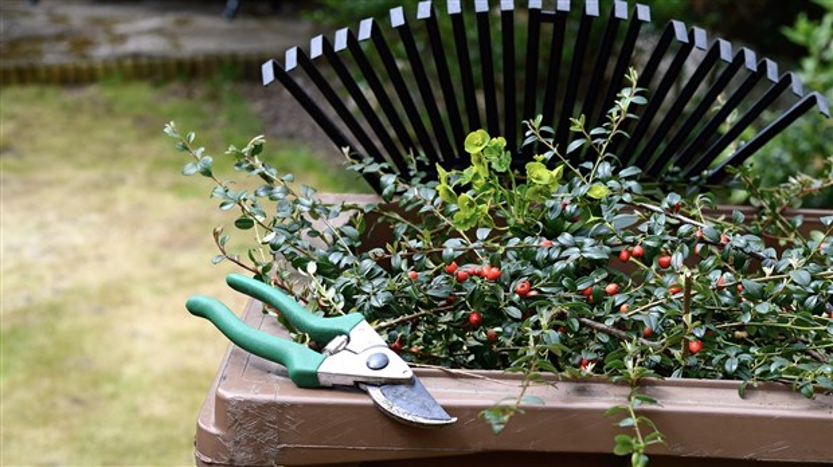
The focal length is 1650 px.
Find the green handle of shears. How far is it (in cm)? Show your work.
Position in the image: (296, 310)
Edge pixels: (226, 278), (348, 333)
Size in the image = sqrt((348 - 226)**2 + (333 - 278)**2) = 134 px
Actual size ~ 9.6 cm
Depth = focal length * actual size / size in the image = 1650 * 9.6 / 134 = 118.2 cm
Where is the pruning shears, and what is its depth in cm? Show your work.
Position in the image: (333, 360)
Edge pixels: (196, 295), (454, 419)
Size in the image = sqrt((454 - 196)**2 + (419 - 295)**2) = 286 px
Actual size ~ 19.7 cm
Depth = focal length * actual size / size in the image = 1650 * 19.7 / 286 = 113.7 cm
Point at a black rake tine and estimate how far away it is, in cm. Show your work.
Position in the image: (402, 90)
Edge pixels: (366, 20), (435, 161)
Size in the image = sqrt((435 - 366)**2 + (161 - 20)**2) = 157 px
Actual size ~ 13.8 cm
Depth = focal length * actual size / size in the image = 1650 * 13.8 / 157 = 145.0 cm
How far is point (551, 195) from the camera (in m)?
1.284
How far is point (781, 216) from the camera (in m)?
1.457
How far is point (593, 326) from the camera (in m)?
1.207
